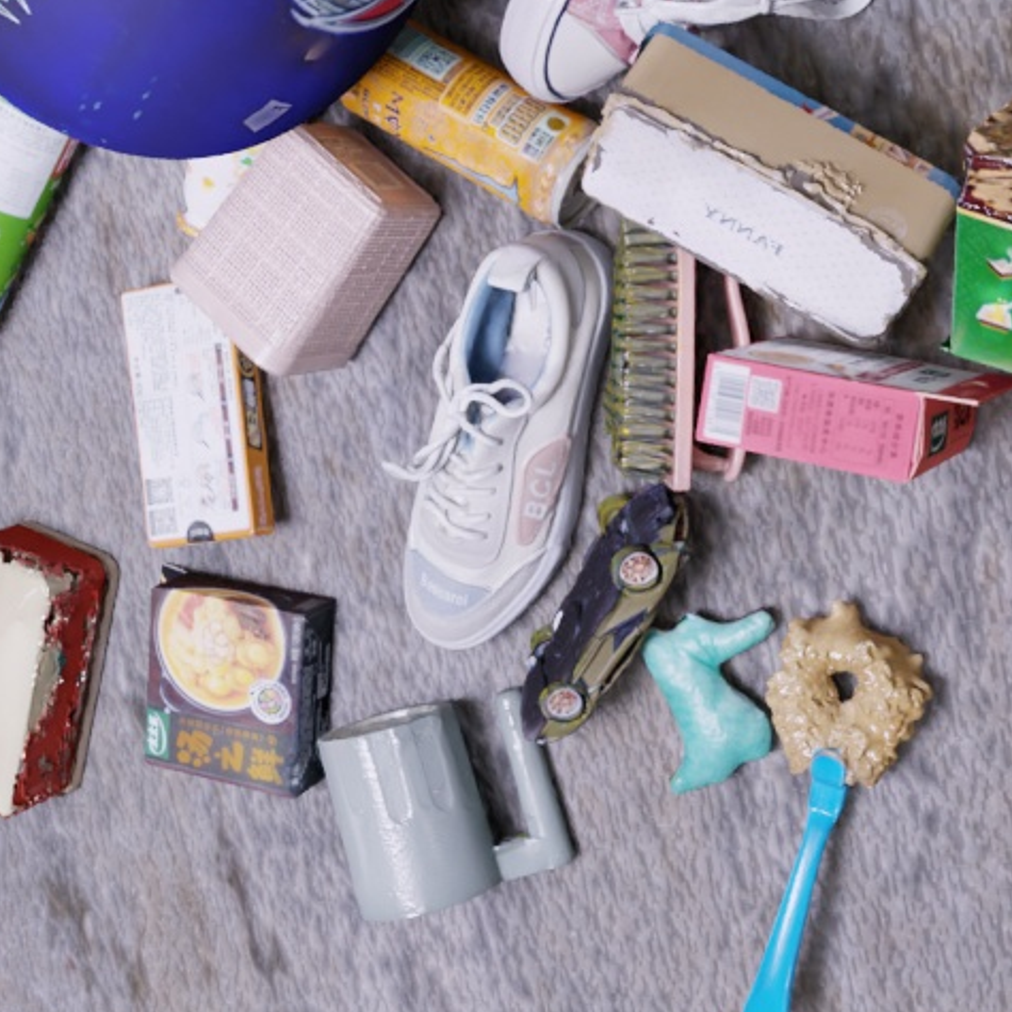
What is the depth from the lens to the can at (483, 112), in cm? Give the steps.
Edge pixels: (366, 72), (574, 186)
Physical size across the view: about 12.4 cm
Apparent size = sqrt((574 - 366)^2 + (186 - 72)^2) = 237 px
Focal length: about 1950 px
Distance from the camera = focal length * physical size / apparent size = 1950 * 12.4 / 237 = 102.0 cm
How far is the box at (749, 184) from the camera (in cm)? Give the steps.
Edge pixels: (607, 97), (924, 272)
Physical size across the view: about 17.1 cm
Apparent size = sqrt((924 - 607)^2 + (272 - 97)^2) = 362 px
Distance from the camera = focal length * physical size / apparent size = 1950 * 17.1 / 362 = 92.1 cm
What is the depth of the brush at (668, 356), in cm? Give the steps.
Edge pixels: (647, 228), (633, 486)
Physical size across the view: about 13.1 cm
Apparent size = sqrt((647 - 633)^2 + (486 - 228)^2) = 258 px
Distance from the camera = focal length * physical size / apparent size = 1950 * 13.1 / 258 = 99.0 cm
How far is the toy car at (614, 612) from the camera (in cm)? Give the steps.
Edge pixels: (666, 484), (535, 739)
Physical size across the view: about 15.1 cm
Apparent size = sqrt((666 - 535)^2 + (739 - 484)^2) = 287 px
Distance from the camera = focal length * physical size / apparent size = 1950 * 15.1 / 287 = 102.6 cm
